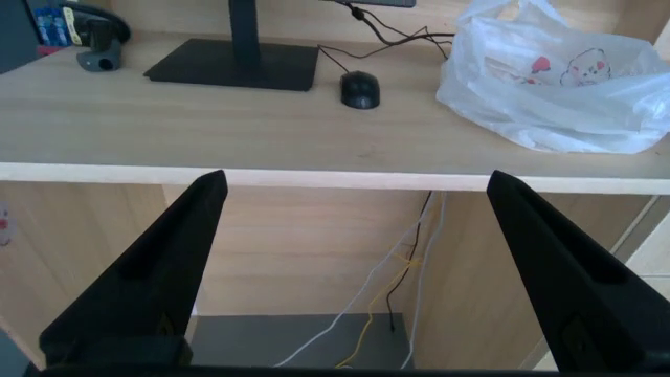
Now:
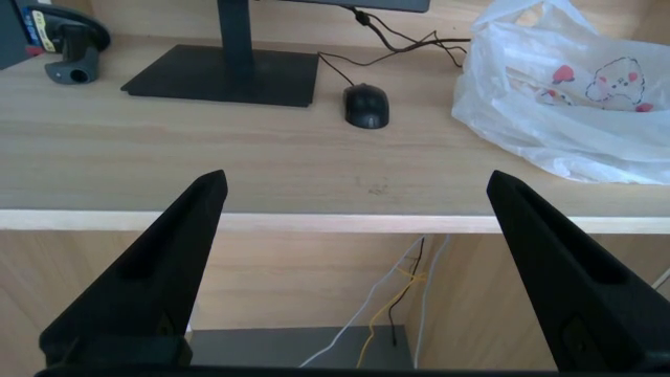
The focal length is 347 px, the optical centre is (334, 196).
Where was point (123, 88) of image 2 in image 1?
[144, 74]
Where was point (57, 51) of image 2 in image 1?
[83, 44]
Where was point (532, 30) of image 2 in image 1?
[512, 25]
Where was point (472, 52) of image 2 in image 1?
[455, 43]
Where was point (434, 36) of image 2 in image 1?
[425, 31]
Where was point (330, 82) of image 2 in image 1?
[329, 71]
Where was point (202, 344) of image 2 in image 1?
[206, 330]
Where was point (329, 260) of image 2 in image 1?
[329, 246]
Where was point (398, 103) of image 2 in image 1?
[389, 88]
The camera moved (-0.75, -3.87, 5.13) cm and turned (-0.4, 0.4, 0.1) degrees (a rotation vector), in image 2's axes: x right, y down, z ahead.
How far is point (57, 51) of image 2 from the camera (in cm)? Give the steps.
Match in image 1: (83, 44)
Lens distortion: small
Corrected for the turn = (83, 44) rotated by (0.4, -0.4, -0.1) degrees = (78, 41)
Disparity in x = 78 - 57 = 21 px
Pixels from centre = 78 - 334 = -256 px
Depth = (focal length * move right - pixels from centre * move ahead) / disparity = (347 * (-0.75) - (-256) * 5.13) / 21 = (-260.25 - (-1313.28)) / 21 = 1053.03 / 21 = 50.1 cm
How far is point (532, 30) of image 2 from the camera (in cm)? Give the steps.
Match in image 1: (512, 25)
Lens distortion: small
Corrected for the turn = (512, 25) rotated by (0.4, -0.4, -0.1) degrees = (509, 22)
Disparity in x = 509 - 532 = -23 px
Pixels from centre = 509 - 334 = 175 px
Depth = (focal length * move right - pixels from centre * move ahead) / disparity = (347 * (-0.75) - 175 * 5.13) / (-23) = (-260.25 - 897.75) / (-23) = -1158 / (-23) = 50.3 cm
